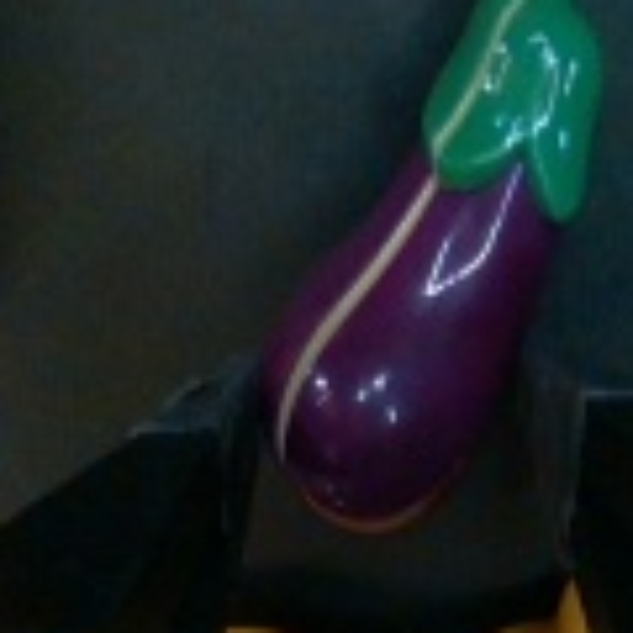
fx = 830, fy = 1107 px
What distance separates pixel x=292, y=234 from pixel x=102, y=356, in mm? 49 mm
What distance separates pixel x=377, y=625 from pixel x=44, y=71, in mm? 118 mm
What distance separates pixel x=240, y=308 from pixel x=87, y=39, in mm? 52 mm
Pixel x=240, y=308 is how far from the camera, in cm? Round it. 18 cm
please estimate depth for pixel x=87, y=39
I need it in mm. 172 mm
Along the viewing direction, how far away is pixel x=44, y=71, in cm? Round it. 17 cm
